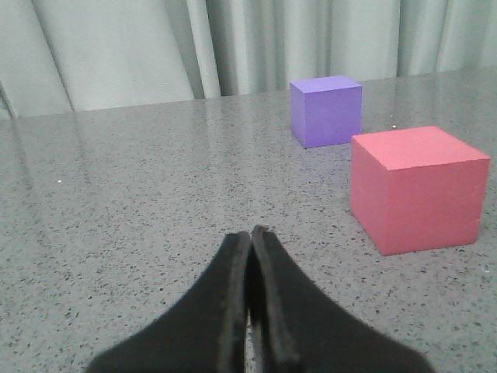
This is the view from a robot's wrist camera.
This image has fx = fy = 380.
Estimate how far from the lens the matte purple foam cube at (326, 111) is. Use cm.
39 cm
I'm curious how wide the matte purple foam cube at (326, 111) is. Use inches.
3 in
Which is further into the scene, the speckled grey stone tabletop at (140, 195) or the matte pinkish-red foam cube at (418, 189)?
the speckled grey stone tabletop
